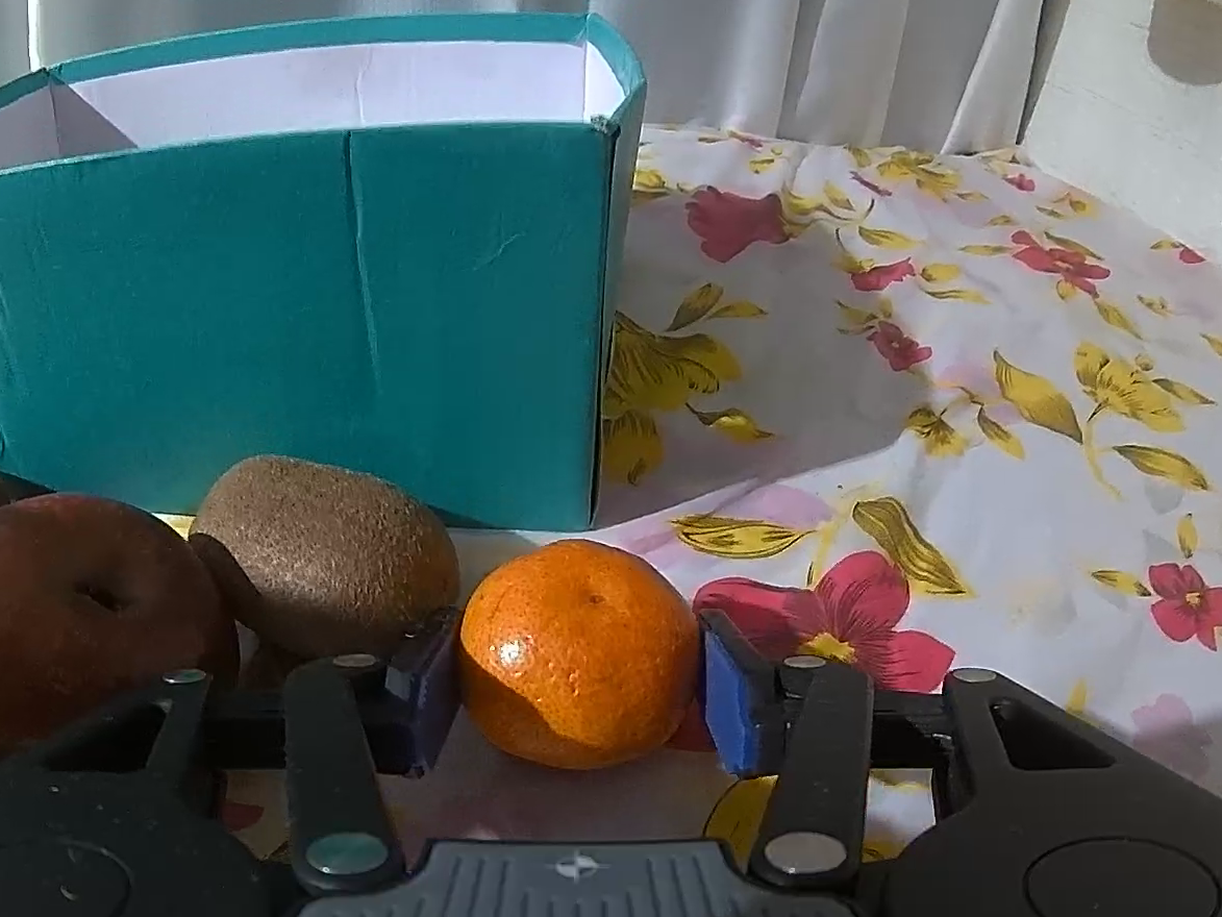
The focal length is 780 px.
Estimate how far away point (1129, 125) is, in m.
0.43
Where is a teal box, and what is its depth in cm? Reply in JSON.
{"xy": [348, 243], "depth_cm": 15.1}
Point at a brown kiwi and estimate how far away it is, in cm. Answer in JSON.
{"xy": [325, 558], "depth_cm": 14.9}
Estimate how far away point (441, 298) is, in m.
0.16
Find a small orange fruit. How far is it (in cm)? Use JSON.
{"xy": [579, 642], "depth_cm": 11.3}
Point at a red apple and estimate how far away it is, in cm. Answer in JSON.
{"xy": [58, 604], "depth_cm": 11.1}
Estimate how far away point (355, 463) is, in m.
0.19
